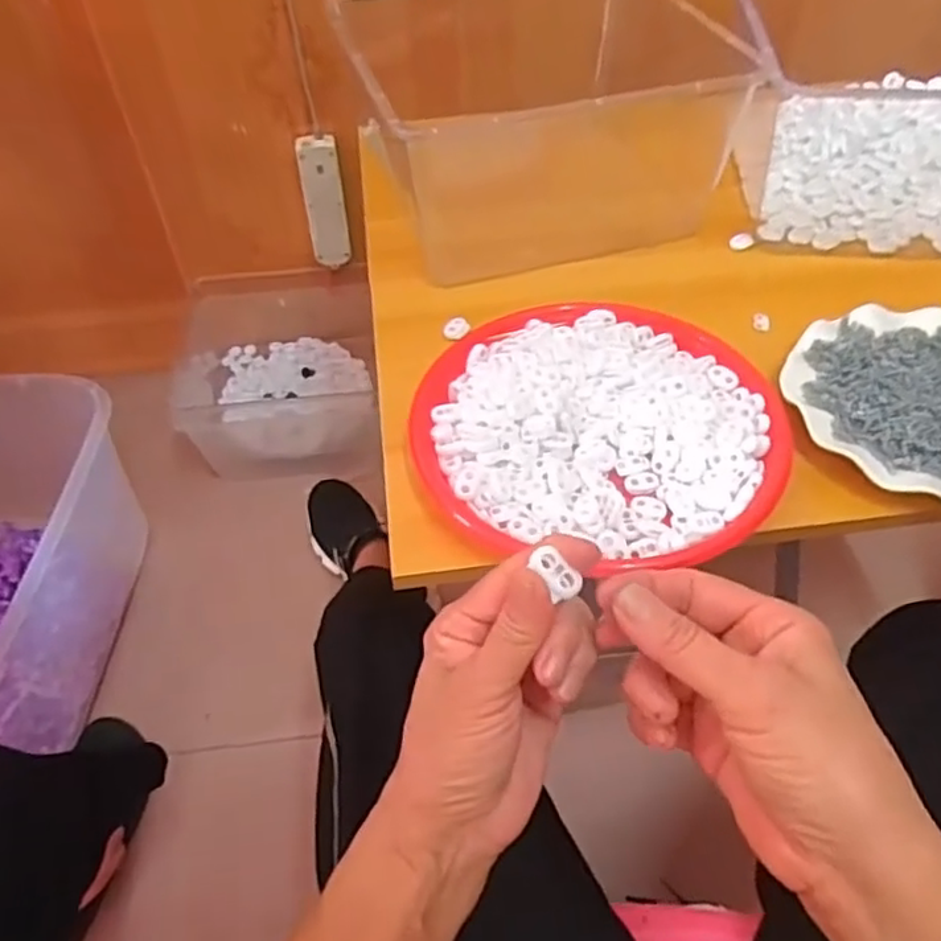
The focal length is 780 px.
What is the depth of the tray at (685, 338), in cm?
52.2
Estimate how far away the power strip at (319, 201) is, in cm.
111.8
